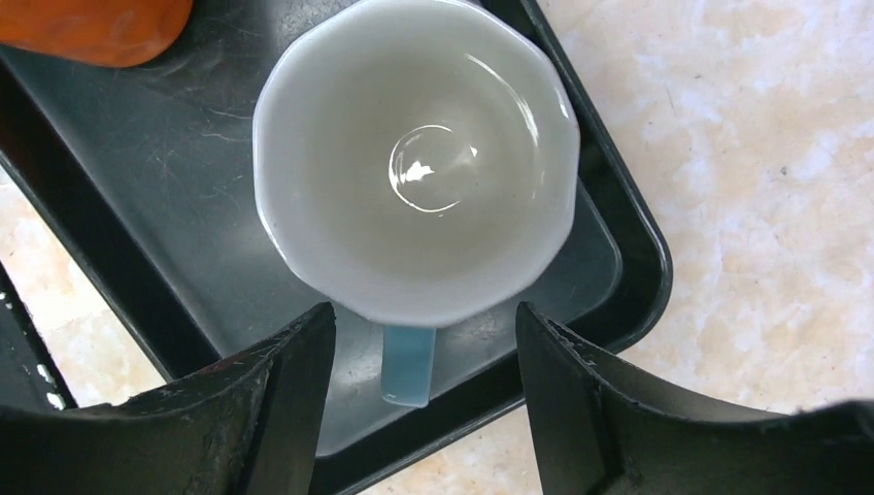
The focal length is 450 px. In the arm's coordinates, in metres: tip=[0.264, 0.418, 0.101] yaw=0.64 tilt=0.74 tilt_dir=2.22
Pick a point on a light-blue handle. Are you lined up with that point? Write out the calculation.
Light-blue handle: at (408, 367)
Spot straight below the gripper: (425, 311)
Offset right in the image ≈ -0.005 m
Offset up in the image ≈ -0.011 m
Image right, in the arm's axes = (cos(yaw), sin(yaw)) = (cos(0.64), sin(0.64)) = (0.802, 0.597)
Image up, in the arm's axes = (-sin(yaw), cos(yaw)) = (-0.597, 0.802)
Move = offset right × image right + offset up × image up = -0.005 × (0.802, 0.597) + (-0.011) × (-0.597, 0.802) = (0.003, -0.012) m
Goal = tip + move = (0.264, 0.418) + (0.003, -0.012) = (0.267, 0.406) m
Distance to move = √(0.003² + (-0.012)²) = 0.012 m
Lined up (within 0.02 m)? 0.012 < 0.02, so yes
